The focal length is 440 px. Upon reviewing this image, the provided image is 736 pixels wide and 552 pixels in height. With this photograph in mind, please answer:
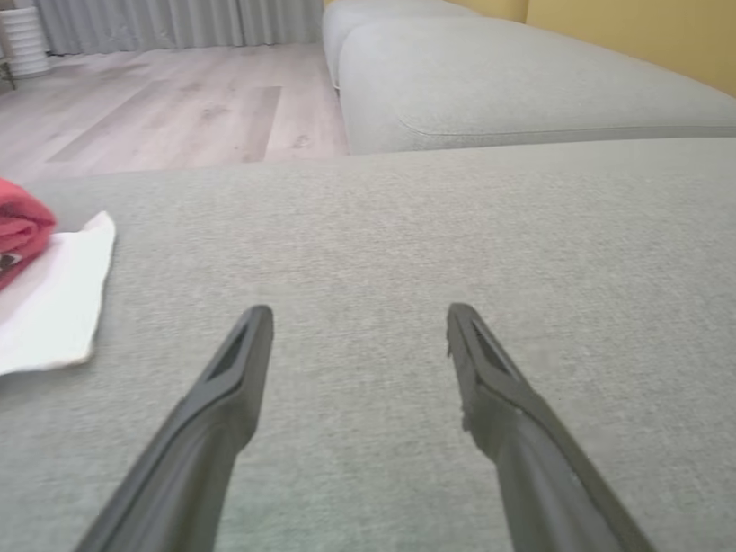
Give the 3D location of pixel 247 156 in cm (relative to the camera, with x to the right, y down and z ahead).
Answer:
(-38.5, -38.1, 140.3)

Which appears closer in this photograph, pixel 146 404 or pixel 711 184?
pixel 146 404

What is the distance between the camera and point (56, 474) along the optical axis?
0.14 metres

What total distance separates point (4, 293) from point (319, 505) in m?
0.20

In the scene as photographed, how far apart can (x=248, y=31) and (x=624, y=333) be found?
3.66 meters

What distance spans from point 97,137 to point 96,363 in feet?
5.76

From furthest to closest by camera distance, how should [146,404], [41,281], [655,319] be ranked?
1. [41,281]
2. [655,319]
3. [146,404]

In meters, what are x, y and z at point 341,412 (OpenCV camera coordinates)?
(-0.010, 0.050, 0.160)

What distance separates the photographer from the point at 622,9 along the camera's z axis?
978mm

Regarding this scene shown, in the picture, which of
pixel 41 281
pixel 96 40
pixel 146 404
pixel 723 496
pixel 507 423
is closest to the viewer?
pixel 507 423

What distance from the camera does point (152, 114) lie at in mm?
1811

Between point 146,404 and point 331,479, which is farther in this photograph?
point 146,404

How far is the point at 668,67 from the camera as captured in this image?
2.803 ft

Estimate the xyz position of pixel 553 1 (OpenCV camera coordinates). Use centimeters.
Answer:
(53.6, -79.6, 127.2)

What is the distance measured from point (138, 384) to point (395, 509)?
0.362 ft

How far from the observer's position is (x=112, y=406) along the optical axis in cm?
16.3

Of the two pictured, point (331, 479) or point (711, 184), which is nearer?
point (331, 479)

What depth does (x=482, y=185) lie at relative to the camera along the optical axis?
306 millimetres

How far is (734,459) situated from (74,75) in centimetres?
328.2

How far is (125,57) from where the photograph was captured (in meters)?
2.96

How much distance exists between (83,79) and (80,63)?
578mm

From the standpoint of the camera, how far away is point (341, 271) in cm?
22.6

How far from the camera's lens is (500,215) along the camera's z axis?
0.879ft
